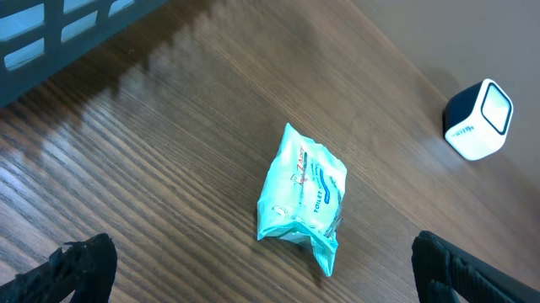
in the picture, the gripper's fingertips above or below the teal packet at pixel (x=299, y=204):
below
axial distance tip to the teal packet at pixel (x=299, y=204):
0.101 meters
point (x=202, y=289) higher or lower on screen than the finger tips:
lower
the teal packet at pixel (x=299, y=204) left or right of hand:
right
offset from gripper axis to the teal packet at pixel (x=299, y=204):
0.022 meters to the right and 0.057 meters down
